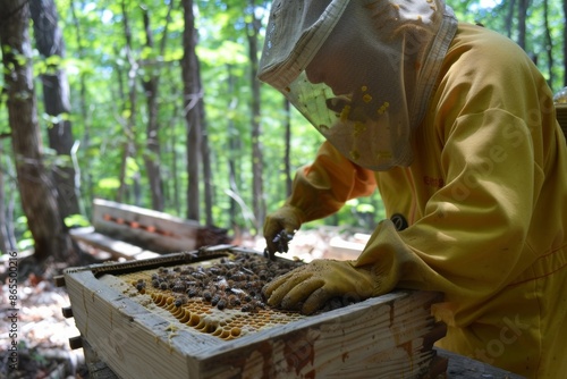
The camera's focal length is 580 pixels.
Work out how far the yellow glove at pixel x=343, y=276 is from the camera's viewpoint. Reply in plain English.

That's 80.2 centimeters.

